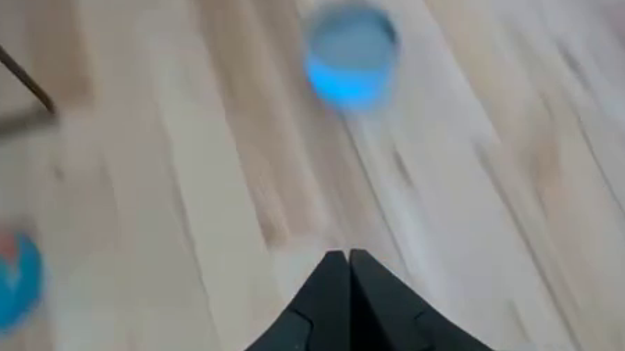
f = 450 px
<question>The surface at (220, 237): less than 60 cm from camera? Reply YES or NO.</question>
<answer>YES</answer>
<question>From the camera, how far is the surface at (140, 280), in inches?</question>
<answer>It's about 11.1 in away.</answer>
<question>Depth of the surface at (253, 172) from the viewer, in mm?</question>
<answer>About 317 mm from the camera.</answer>
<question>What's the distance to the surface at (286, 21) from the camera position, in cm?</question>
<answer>The camera is 37.9 cm from the surface at (286, 21).</answer>
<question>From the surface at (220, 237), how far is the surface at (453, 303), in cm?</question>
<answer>Looks like 15.5 cm.</answer>
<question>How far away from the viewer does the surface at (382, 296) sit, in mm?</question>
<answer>It's about 79 mm away.</answer>
